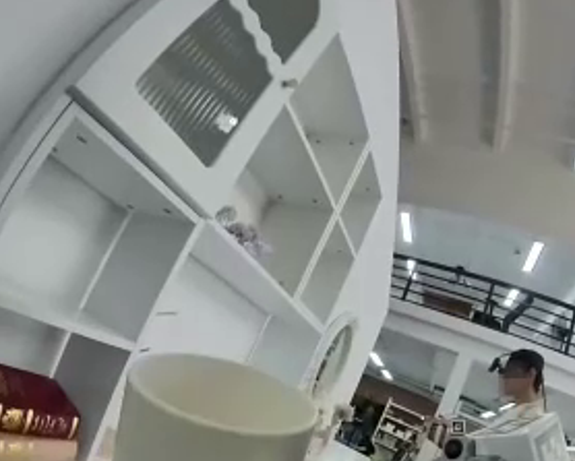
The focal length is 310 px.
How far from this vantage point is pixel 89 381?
44.4 centimetres

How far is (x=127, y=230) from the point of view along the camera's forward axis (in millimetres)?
629

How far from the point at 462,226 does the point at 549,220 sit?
1.585m

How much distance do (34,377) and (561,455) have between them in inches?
29.10

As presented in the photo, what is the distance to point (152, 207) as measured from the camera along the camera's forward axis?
1.847 ft

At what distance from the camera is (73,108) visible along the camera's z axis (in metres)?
0.357

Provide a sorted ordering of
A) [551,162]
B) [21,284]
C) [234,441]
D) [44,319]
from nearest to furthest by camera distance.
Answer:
1. [234,441]
2. [44,319]
3. [21,284]
4. [551,162]

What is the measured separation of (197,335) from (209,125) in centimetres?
62.4

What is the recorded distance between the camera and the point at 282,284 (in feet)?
2.931

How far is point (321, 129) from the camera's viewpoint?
114.0cm

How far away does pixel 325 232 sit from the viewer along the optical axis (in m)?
0.940

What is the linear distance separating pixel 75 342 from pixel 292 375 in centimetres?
73.5

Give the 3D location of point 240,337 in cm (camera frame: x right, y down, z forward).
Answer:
(-16.9, 37.6, 106.1)

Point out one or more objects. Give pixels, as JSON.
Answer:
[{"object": "shelf", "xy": [44, 296]}]

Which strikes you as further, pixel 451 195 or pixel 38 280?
pixel 451 195

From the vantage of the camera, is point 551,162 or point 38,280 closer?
point 38,280

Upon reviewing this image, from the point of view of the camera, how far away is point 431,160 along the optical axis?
5.938m

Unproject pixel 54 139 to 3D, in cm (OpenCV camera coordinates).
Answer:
(-27.3, -12.8, 34.4)
